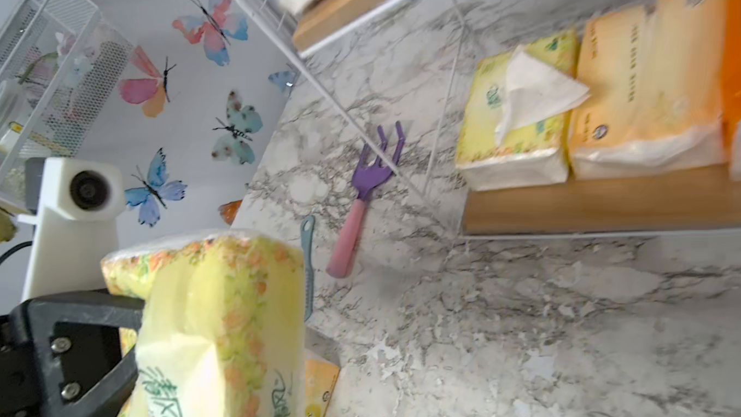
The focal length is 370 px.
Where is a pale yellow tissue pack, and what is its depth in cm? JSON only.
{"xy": [217, 283], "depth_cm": 12.3}
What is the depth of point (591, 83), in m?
0.295
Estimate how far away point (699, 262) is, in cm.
25.6
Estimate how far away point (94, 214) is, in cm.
19.2
